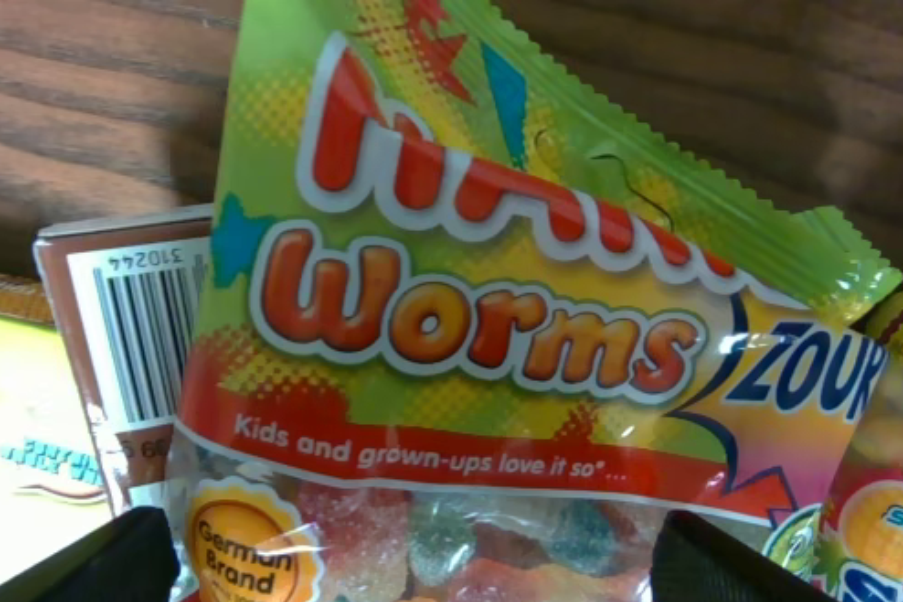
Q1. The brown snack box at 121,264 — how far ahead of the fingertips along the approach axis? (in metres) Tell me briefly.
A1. The brown snack box at 121,264 is 0.016 meters ahead.

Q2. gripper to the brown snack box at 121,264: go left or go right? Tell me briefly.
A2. Going by the photo, left.

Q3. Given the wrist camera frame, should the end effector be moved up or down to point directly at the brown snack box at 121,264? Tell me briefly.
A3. Should be up.

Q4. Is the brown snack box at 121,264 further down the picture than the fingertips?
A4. No.

